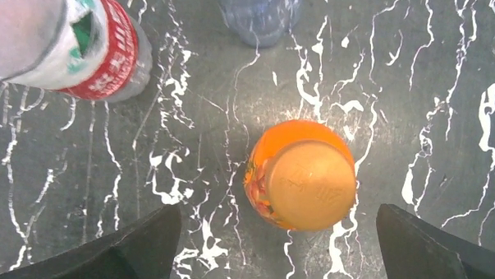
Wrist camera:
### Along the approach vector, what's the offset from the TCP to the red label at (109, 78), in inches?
3.1

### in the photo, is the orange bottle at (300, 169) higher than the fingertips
yes

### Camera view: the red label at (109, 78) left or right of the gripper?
left

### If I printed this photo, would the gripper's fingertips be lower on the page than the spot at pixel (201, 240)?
no

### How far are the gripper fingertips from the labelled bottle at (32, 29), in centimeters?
11.3

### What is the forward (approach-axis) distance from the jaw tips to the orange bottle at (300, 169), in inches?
0.5

